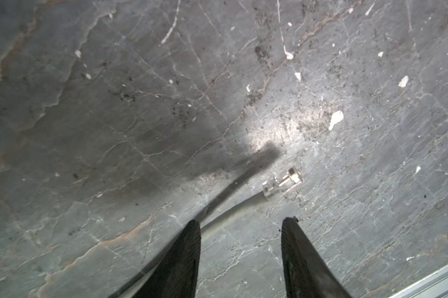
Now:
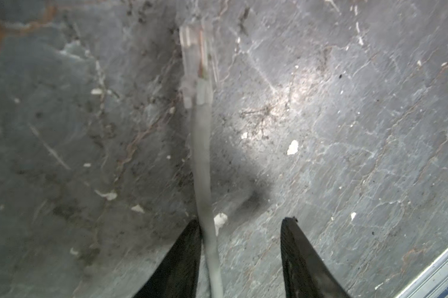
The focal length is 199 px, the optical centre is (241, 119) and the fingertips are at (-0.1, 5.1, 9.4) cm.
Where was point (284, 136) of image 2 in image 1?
[403, 69]
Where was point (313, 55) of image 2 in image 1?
[441, 14]
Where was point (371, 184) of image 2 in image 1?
[439, 146]
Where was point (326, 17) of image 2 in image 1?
out of view
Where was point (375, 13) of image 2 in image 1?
out of view
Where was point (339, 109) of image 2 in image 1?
[441, 66]
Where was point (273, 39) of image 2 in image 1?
out of view
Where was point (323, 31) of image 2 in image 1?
out of view
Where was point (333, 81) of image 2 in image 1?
[446, 41]
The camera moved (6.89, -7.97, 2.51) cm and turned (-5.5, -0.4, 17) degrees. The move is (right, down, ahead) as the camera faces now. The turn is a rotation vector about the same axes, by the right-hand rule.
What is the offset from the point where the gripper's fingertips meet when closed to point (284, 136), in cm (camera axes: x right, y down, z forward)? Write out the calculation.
Same point in image 1: (403, 69)
Lens distortion: small
Corrected for the turn = (403, 69) rotated by (5.5, 0.4, -17) degrees = (386, 0)
Disparity in y = 0 - 136 = -136 px
Pixels from centre = 0 - 119 = -119 px
Depth = (focal length * move down - pixels from centre * move ahead) / disparity = (199 * (-7.97) - (-119) * 2.51) / (-136) = (-1586.03 - (-298.69)) / (-136) = -1287.34 / (-136) = 9.5 cm
Right of the camera = (x - centre x) * depth / focal length = (284 - 241) * 9.5 / 199 = 2.1 cm
Down from the camera = (y - centre y) * depth / focal length = (136 - 119) * 9.5 / 199 = 0.8 cm
From the fingertips = (right, down, depth) - fingertips = (2.1, 0.8, 9.5) - (-0.1, 5.1, 9.4) = (2.2, -4.3, 0.1) cm
Between the fingers? no
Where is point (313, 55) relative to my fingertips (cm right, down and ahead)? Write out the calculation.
Same point in image 1: (441, 14)
Lens distortion: small
Corrected for the turn = (441, 14) rotated by (5.5, 0.4, -17) degrees = (413, -73)
Disparity in y = -73 - 55 = -128 px
Pixels from centre = -73 - 119 = -192 px
Depth = (focal length * move down - pixels from centre * move ahead) / disparity = (199 * (-7.97) - (-192) * 2.51) / (-128) = (-1586.03 - (-481.92)) / (-128) = -1104.11 / (-128) = 8.6 cm
Right of the camera ≈ 3.1 cm
Down from the camera ≈ -2.6 cm
From the fingertips = (right, down, depth) - fingertips = (3.1, -2.6, 8.6) - (-0.1, 5.1, 9.4) = (3.2, -7.7, -0.8) cm
Between the fingers? no
